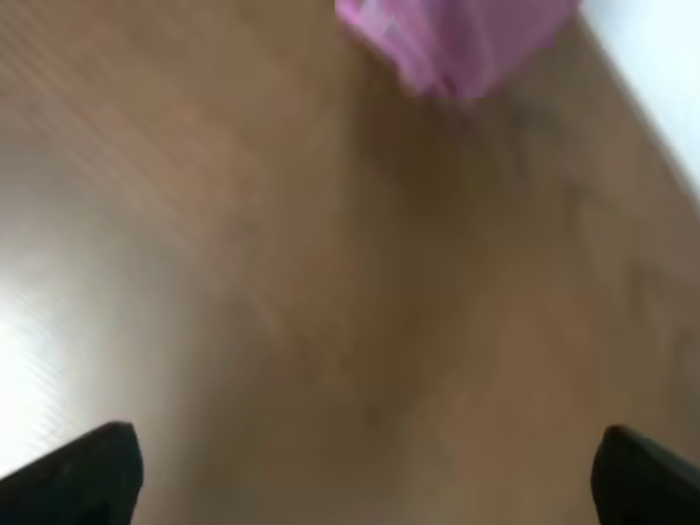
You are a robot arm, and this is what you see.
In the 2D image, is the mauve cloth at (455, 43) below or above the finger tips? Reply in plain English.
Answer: In the 2D image, the mauve cloth at (455, 43) is above the finger tips.
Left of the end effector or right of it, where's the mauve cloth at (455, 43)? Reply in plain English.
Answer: Looks like right.
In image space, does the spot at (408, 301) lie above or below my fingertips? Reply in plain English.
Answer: The spot at (408, 301) appears above the fingertips in the photo.
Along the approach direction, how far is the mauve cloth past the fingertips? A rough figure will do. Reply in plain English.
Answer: Approx. 10 inches.
